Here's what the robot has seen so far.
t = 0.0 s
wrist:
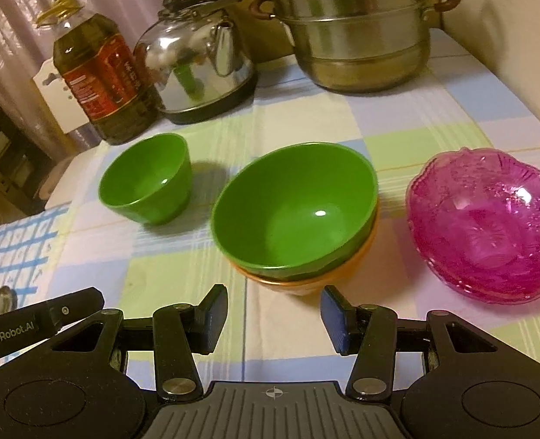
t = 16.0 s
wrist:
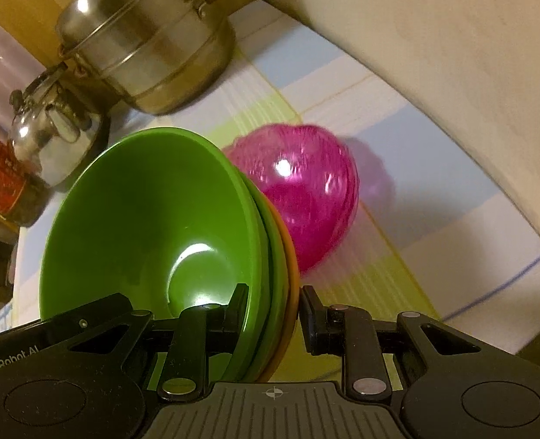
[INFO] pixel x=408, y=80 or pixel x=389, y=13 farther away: pixel x=408, y=80
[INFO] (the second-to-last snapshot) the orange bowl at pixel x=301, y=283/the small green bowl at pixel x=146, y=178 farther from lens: small green bowl
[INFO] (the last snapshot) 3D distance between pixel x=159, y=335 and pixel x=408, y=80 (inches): 14.3
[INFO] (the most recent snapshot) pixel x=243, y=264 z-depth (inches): 6.6
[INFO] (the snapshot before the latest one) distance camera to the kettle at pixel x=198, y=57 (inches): 20.6
